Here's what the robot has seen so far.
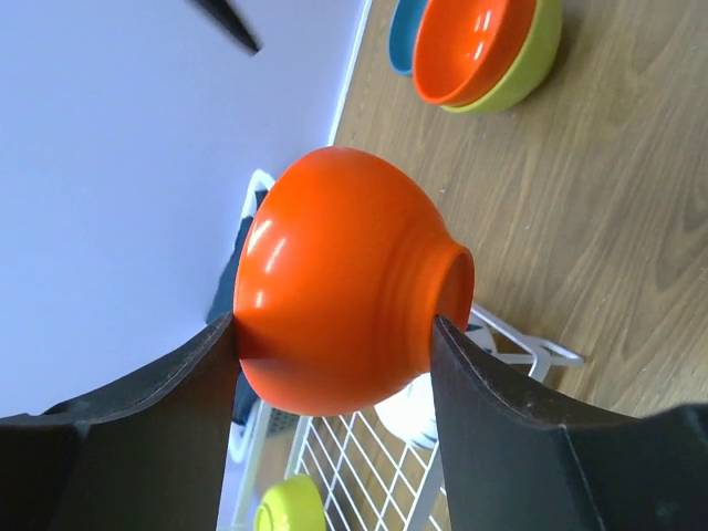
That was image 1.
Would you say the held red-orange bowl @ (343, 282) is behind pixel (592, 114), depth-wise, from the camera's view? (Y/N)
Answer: N
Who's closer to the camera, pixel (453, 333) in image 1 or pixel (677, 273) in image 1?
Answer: pixel (453, 333) in image 1
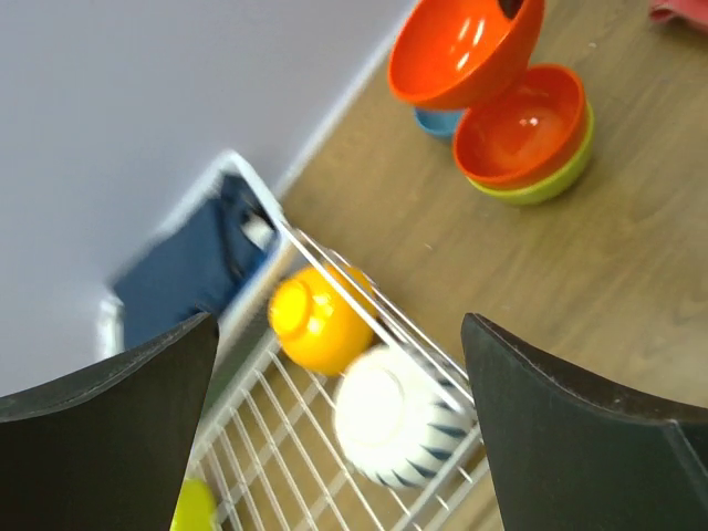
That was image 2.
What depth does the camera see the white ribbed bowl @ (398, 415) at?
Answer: 11.7 inches
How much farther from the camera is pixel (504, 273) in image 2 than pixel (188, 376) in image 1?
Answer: 12.0 inches
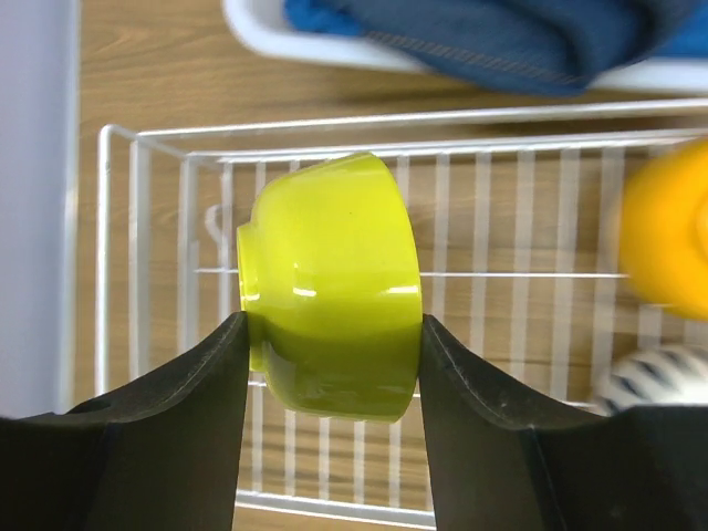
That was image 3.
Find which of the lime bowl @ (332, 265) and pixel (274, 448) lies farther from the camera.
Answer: pixel (274, 448)
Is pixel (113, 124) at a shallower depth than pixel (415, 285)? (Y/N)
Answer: N
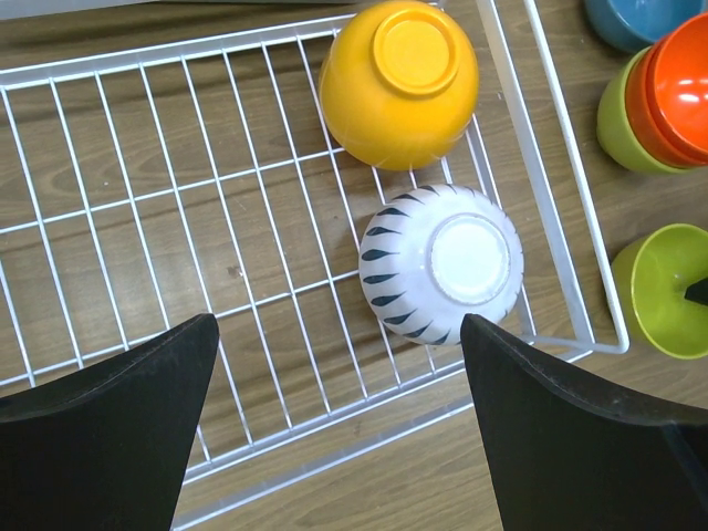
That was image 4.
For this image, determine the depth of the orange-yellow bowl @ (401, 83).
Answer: 9.8 inches
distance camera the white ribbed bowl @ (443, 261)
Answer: 10.1 inches
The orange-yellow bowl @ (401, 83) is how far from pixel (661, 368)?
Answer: 14.6 inches
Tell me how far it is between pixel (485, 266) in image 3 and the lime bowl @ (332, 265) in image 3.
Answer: 8.7 inches
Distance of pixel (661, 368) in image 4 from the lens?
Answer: 16.1 inches
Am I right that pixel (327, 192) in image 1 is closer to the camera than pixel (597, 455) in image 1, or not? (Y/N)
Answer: N
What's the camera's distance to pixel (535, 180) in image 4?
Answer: 10.6 inches
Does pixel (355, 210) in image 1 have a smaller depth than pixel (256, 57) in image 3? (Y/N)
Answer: Y
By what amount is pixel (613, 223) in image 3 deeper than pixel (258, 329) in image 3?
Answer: 6.6 inches
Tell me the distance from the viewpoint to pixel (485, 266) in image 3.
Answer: 13.0 inches
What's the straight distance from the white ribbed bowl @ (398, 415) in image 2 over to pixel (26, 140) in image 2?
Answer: 21.2 inches
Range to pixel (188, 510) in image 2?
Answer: 17.1 inches
